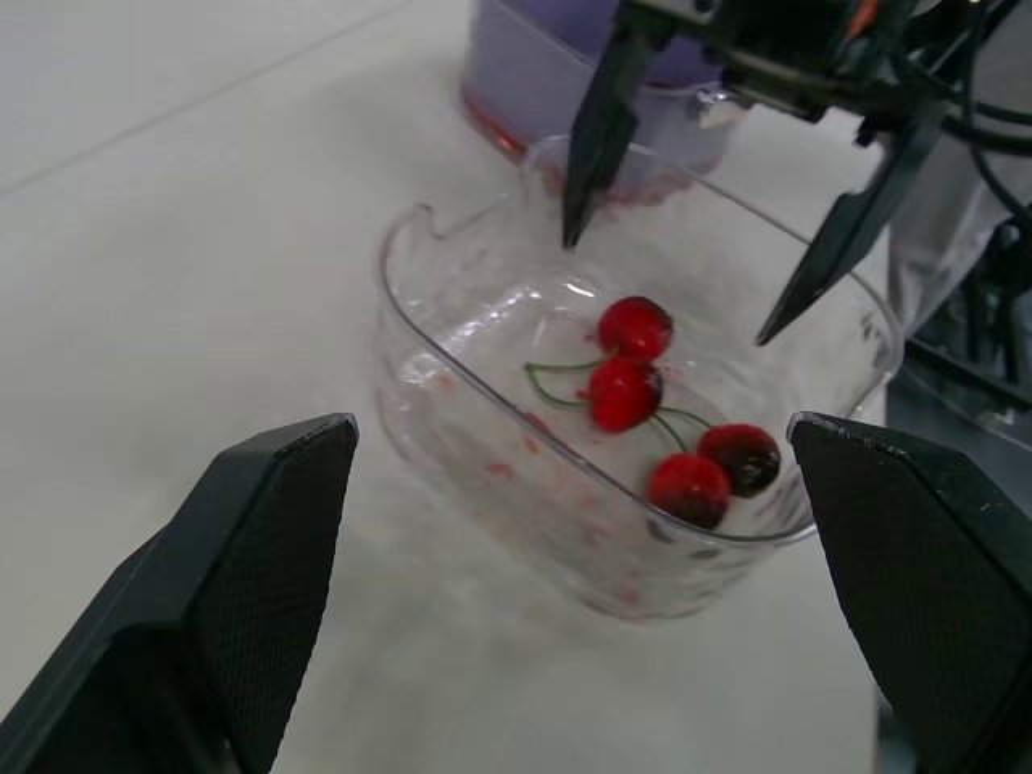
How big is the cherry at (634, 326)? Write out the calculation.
True size ~ 3.0 cm
Edges: (601, 319), (672, 335)
Apparent size = sqrt((672 - 601)**2 + (335 - 319)**2) = 73 px
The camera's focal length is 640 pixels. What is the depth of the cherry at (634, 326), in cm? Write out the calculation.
Depth = focal length * true size / apparent size = 640 * 3.0 / 73 = 26.3 cm
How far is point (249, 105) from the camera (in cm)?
32.8
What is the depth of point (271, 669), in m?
0.07
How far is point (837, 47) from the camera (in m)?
0.17
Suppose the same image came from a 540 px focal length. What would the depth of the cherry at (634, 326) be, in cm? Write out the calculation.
Depth = focal length * true size / apparent size = 540 * 3.0 / 73 = 22.2 cm
